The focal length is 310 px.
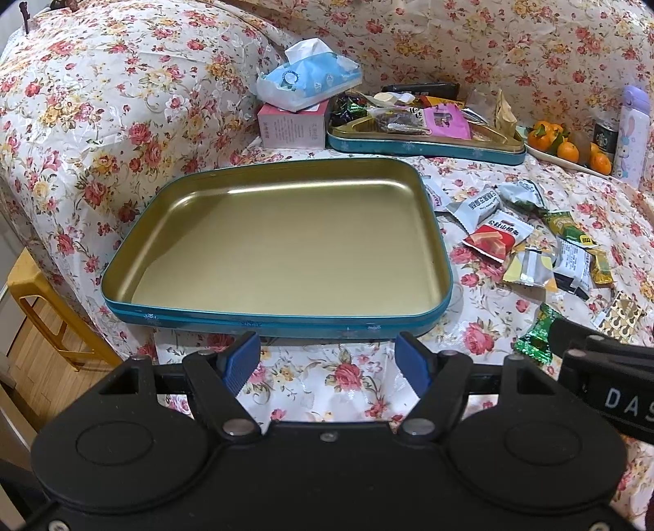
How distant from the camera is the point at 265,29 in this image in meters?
0.400

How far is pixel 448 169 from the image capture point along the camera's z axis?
359mm

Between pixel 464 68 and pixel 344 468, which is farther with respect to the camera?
pixel 464 68

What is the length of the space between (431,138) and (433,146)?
1.2cm

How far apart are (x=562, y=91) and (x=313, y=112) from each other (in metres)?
0.461

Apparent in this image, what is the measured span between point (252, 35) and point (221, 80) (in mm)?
133

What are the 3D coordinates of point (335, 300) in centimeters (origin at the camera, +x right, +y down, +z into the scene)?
(0.4, 2.8, 24.9)

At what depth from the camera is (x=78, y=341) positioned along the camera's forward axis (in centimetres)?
84.3

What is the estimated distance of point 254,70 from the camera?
41.1cm

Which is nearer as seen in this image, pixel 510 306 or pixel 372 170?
pixel 510 306

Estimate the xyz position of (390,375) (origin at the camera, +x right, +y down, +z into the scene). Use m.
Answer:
(0.043, 0.080, 0.209)

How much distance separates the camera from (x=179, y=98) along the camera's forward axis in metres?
0.294

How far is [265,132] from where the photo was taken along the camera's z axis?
16.50 inches

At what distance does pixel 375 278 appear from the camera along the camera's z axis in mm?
260

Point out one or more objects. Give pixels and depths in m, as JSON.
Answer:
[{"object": "empty gold-lined tin", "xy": [278, 319], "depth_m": 0.201}, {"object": "green candy", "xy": [534, 341], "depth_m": 0.192}, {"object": "floral cloth", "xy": [327, 384], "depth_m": 0.213}]

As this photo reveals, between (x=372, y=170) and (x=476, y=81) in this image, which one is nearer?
(x=372, y=170)

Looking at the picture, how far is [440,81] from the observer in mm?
469

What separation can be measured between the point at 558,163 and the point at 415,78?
0.994 ft
